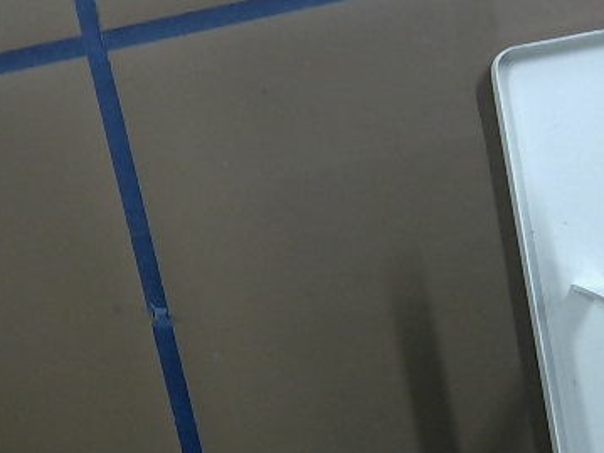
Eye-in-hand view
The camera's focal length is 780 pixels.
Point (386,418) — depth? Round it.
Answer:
~40 cm
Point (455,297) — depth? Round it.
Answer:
~39 cm
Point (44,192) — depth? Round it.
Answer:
~38 cm
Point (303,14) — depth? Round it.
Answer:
~38 cm
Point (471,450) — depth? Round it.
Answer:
~40 cm
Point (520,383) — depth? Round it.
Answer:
~40 cm
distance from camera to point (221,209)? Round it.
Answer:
~38 cm
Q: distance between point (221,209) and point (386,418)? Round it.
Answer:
~13 cm
